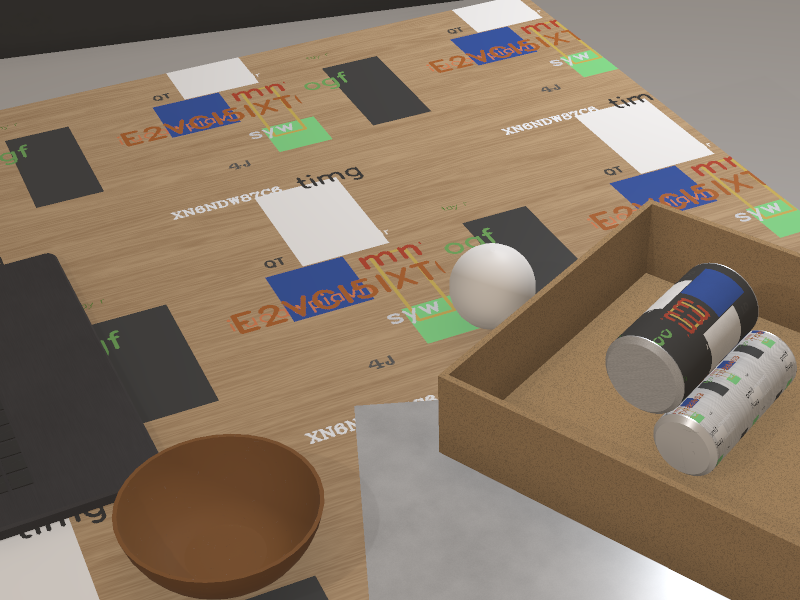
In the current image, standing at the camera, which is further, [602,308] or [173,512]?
[602,308]

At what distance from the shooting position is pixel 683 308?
1072 millimetres

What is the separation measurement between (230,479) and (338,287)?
279mm

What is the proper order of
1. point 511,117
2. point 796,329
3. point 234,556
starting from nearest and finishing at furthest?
1. point 234,556
2. point 796,329
3. point 511,117

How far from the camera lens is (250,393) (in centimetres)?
117.5

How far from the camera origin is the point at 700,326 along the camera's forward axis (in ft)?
3.49

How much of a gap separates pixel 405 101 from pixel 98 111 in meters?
0.33

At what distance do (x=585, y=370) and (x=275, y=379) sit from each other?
0.828 ft

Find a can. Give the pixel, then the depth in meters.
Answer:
[682,338], 1.050 meters

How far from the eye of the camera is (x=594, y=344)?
120.8 cm

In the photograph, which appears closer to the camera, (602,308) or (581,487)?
(581,487)

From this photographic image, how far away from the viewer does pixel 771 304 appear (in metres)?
1.22

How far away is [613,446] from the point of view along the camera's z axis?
1.11 meters

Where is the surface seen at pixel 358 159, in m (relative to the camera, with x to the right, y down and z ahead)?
(-0.042, -0.142, 1.470)

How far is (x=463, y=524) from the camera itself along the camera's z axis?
1.05m

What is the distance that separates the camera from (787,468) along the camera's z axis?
3.546 ft

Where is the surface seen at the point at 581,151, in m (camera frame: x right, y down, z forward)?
(0.183, -0.150, 1.470)

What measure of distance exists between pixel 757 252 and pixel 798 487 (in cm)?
22.3
